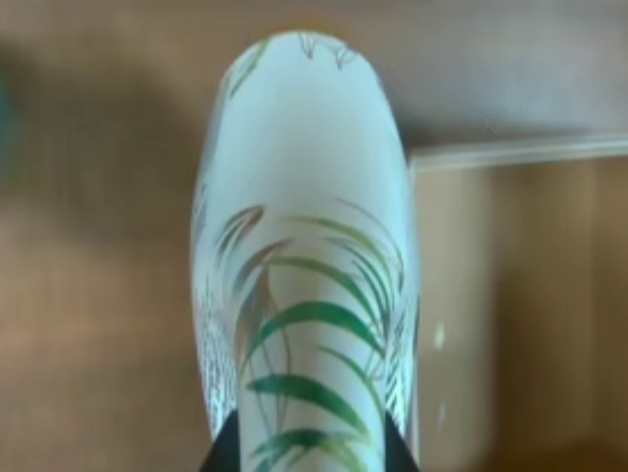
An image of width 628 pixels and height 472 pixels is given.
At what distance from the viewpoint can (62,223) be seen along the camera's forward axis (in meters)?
0.318

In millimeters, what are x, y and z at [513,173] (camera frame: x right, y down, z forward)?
(109, -34, 401)

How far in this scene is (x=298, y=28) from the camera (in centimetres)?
34.4

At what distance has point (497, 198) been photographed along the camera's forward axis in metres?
0.399

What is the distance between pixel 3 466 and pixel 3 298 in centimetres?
7.4

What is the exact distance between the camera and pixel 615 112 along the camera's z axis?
0.425 meters

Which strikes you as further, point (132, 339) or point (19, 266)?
point (132, 339)

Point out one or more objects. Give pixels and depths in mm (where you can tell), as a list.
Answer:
- tube (298, 273)
- container (586, 318): 435 mm

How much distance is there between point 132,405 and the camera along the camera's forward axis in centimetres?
34.1

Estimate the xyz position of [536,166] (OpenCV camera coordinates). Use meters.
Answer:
(0.123, -0.039, 0.406)

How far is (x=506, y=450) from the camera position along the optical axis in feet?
1.396

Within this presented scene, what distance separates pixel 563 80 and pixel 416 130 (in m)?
0.099

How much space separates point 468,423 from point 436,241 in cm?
10.5

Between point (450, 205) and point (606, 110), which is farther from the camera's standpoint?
point (606, 110)

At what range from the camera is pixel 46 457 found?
1.083 ft

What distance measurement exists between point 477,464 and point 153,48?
28.2 cm

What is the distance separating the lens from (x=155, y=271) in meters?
0.336

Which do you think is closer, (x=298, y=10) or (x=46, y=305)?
(x=46, y=305)
